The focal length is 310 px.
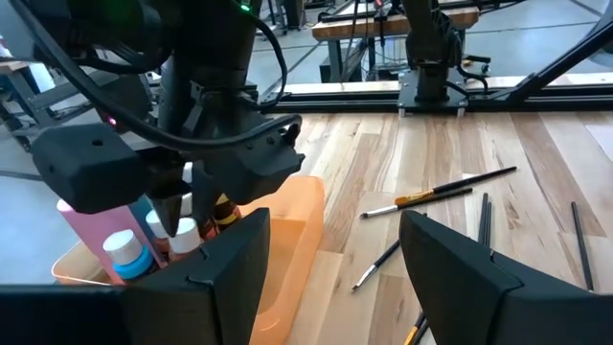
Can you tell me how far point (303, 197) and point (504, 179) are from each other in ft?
0.896

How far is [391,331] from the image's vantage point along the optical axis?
0.277 metres

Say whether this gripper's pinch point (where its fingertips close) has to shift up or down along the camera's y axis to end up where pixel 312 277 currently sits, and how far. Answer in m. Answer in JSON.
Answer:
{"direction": "down", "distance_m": 0.092}

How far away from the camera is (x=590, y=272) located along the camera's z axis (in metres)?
0.289

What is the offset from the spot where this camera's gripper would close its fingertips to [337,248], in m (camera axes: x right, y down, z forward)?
(0.024, 0.068, 0.257)

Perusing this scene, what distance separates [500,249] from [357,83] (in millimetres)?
558

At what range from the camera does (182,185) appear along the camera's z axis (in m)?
0.237

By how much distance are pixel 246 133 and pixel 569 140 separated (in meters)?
0.512

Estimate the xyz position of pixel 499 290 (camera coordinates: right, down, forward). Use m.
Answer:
(0.036, 0.022, 0.058)

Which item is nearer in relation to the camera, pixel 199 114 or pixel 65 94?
pixel 199 114

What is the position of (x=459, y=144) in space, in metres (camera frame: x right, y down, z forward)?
(0.245, -0.050, 0.502)

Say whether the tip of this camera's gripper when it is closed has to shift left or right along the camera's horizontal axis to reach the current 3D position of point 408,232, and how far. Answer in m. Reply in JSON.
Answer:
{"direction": "right", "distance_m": 0.022}

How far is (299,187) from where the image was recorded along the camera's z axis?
38.6 centimetres

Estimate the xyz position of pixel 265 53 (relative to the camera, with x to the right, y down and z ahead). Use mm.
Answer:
(-633, -1810, 4596)

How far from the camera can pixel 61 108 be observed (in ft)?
10.284

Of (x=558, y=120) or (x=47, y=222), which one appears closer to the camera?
(x=558, y=120)

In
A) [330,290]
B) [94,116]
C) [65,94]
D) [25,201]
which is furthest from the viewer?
[94,116]

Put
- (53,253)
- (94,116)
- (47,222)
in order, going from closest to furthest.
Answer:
(53,253) → (47,222) → (94,116)

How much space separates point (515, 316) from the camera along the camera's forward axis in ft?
0.178

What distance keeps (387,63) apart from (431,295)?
2.817m

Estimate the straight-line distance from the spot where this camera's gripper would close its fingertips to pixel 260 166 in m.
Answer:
0.103

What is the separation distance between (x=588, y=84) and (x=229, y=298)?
756 millimetres

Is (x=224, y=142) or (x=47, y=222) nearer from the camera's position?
(x=224, y=142)

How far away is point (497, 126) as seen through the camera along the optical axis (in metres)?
0.527

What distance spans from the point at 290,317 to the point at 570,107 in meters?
0.584

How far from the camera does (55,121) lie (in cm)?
284.6

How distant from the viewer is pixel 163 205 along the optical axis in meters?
0.237
